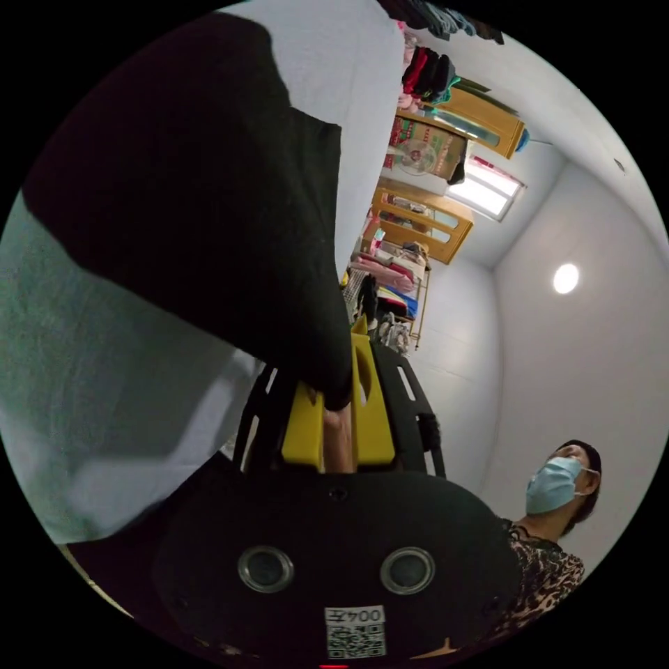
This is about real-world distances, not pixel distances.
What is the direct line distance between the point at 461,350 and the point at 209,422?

115.7 in

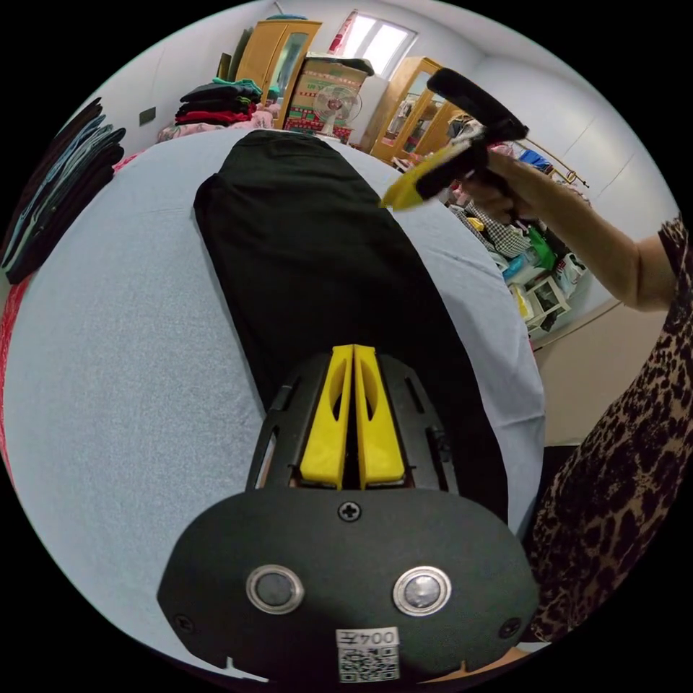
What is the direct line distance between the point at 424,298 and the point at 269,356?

6.7 in

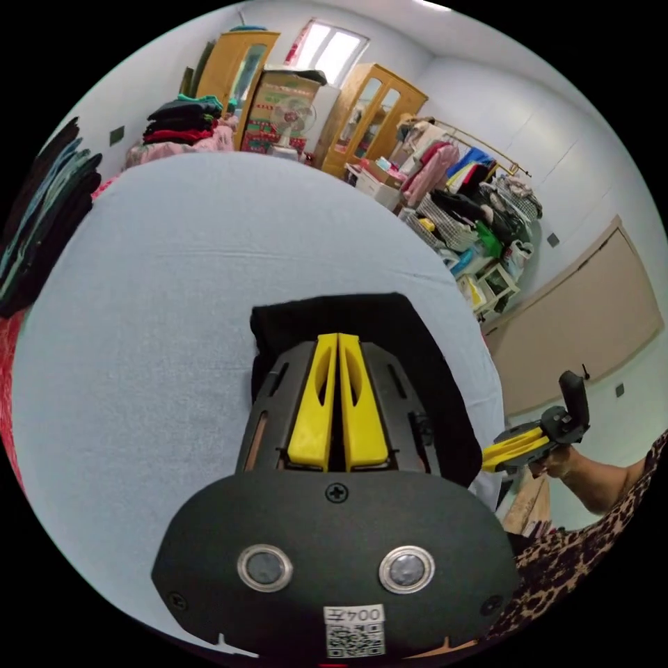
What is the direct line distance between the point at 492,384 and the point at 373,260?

14.7 in

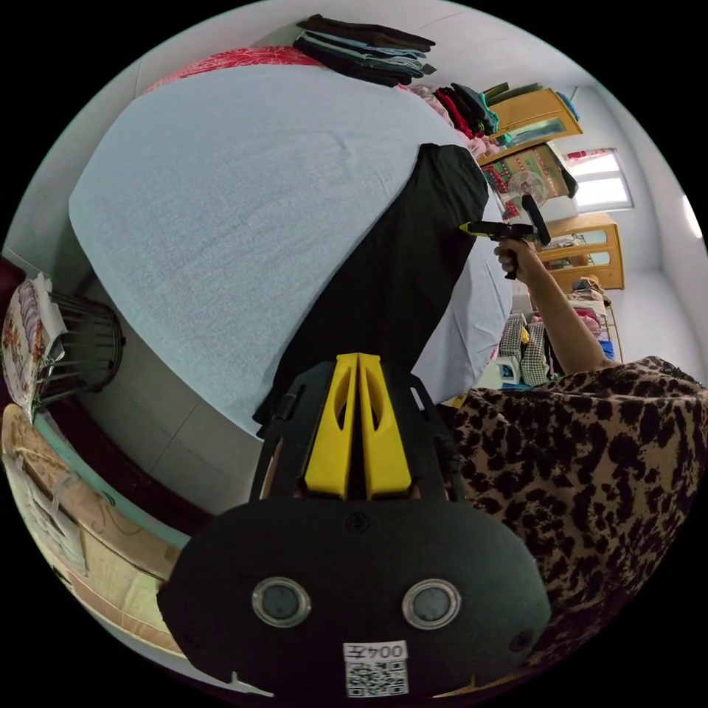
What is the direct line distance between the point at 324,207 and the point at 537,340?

63.9 in

